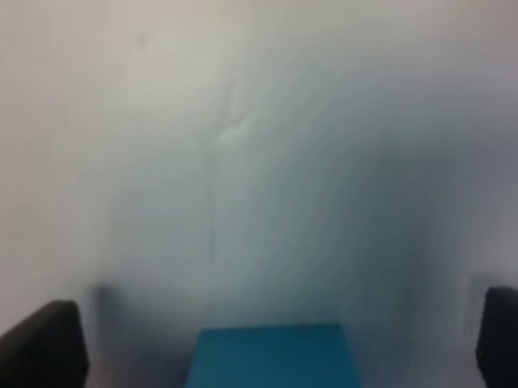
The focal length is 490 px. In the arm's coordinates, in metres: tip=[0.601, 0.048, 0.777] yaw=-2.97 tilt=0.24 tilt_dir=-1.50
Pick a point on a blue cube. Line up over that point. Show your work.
Blue cube: at (273, 356)
Going straight down, the gripper lands at: (266, 295)
Gap right in the picture ≈ 0.001 m
Gap up in the picture ≈ -0.010 m
Picture right, in the arm's axes = (cos(yaw), sin(yaw)) = (cos(-2.97), sin(-2.97)) = (-0.985, -0.171)
Picture up, in the arm's axes = (-sin(yaw), cos(yaw)) = (0.171, -0.985)
Move = gap right * picture right + gap up * picture up = 0.001 * (-0.985, -0.171) + (-0.010) * (0.171, -0.985) = (-0.003, 0.010) m
Goal = tip + move = (0.601, 0.048) + (-0.003, 0.010) = (0.598, 0.058) m
Distance to move = sqrt((-0.003)^2 + 0.010^2) = 0.010 m
Lined up before moving (within 0.02 m)? 0.010 < 0.02, so yes
